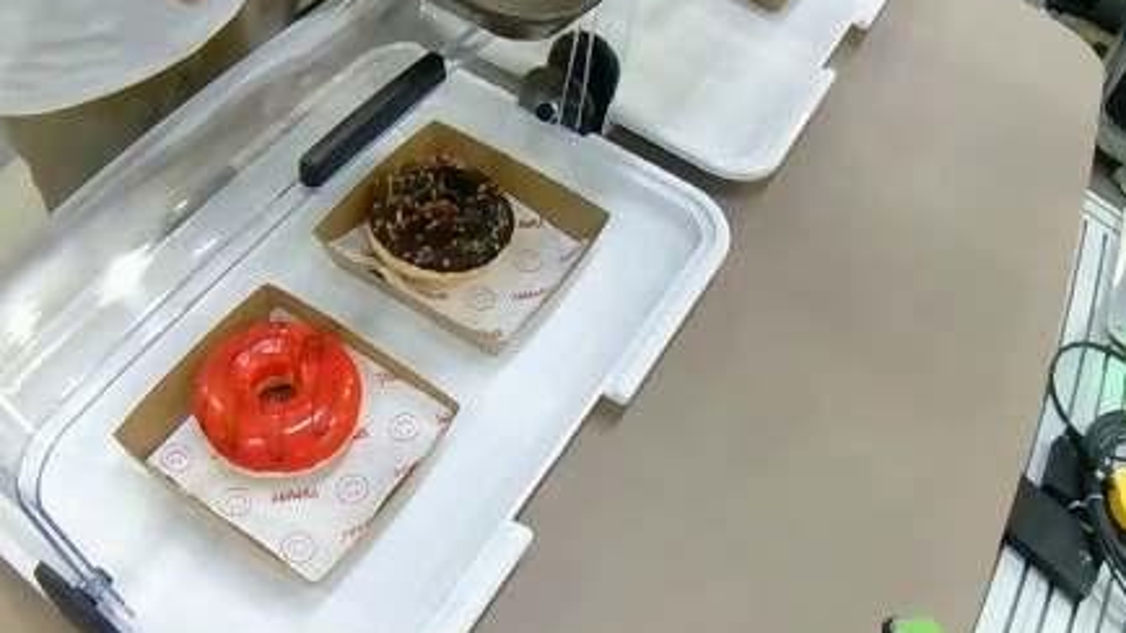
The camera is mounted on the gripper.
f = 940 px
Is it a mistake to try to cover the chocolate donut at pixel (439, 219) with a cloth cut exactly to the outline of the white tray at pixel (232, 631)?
no
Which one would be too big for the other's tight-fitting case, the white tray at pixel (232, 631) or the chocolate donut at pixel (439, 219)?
the white tray
